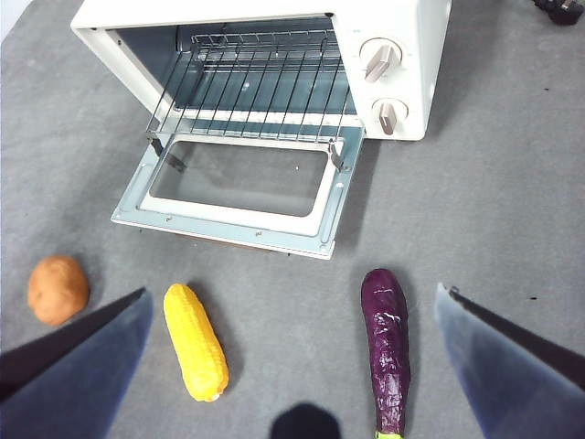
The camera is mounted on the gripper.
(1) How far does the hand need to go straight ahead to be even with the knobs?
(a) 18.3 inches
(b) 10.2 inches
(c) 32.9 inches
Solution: b
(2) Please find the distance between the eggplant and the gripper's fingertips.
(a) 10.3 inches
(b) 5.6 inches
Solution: a
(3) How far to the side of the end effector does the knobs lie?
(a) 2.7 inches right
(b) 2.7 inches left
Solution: a
